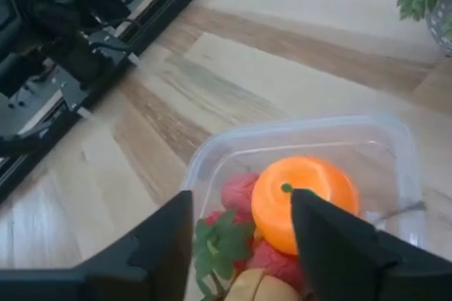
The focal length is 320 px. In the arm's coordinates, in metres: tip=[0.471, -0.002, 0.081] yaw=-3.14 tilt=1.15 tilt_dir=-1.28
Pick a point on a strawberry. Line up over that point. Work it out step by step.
Strawberry: at (280, 264)
Where the gripper would land: (327, 280)
Offset right in the picture ~ -0.015 m
Offset up in the picture ~ 0.002 m
Picture right, in the arm's axes = (cos(yaw), sin(yaw)) = (cos(-3.14), sin(-3.14)) = (-1.000, -0.002)
Picture up, in the arm's axes = (-sin(yaw), cos(yaw)) = (0.002, -1.000)
Move = offset right * picture right + offset up * picture up = -0.015 * (-1.000, -0.002) + 0.002 * (0.002, -1.000) = (0.015, -0.002) m
New position = tip + move = (0.471, -0.002) + (0.015, -0.002) = (0.486, -0.004) m
Distance to move = sqrt(0.015**2 + (-0.002)**2) = 0.015 m
Already lined up (within 0.02 m)? 0.015 < 0.02, so yes
